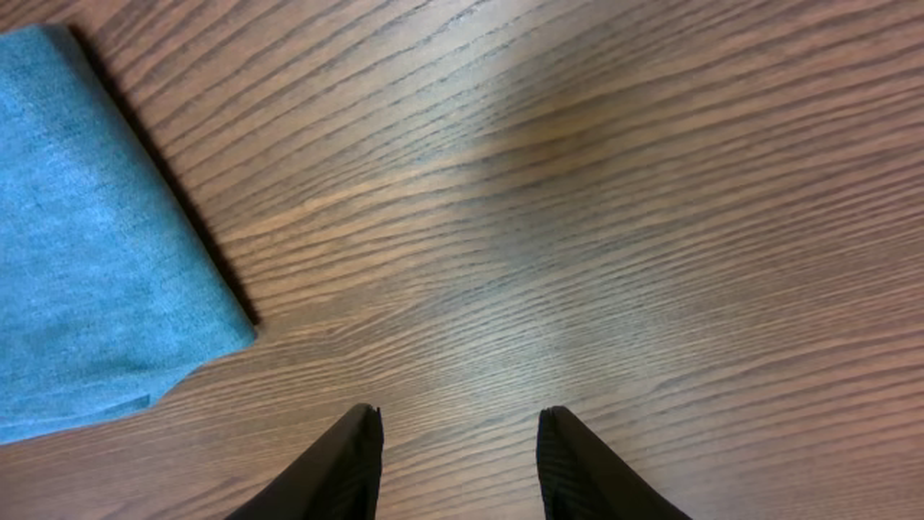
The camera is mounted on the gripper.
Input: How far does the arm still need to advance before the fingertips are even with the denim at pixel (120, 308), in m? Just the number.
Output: 0.160
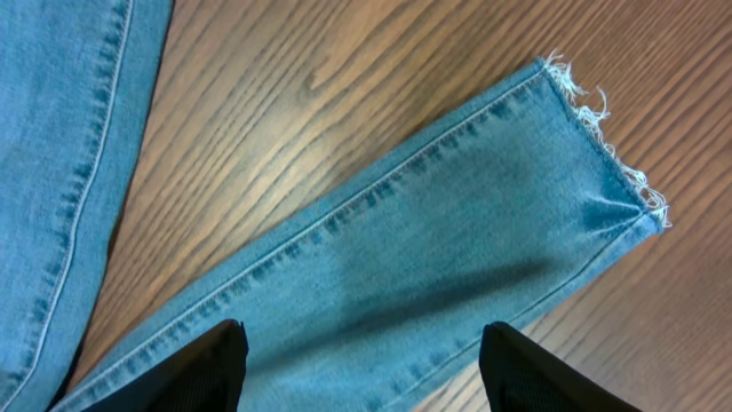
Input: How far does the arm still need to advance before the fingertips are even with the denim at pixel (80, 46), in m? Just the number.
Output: 0.155
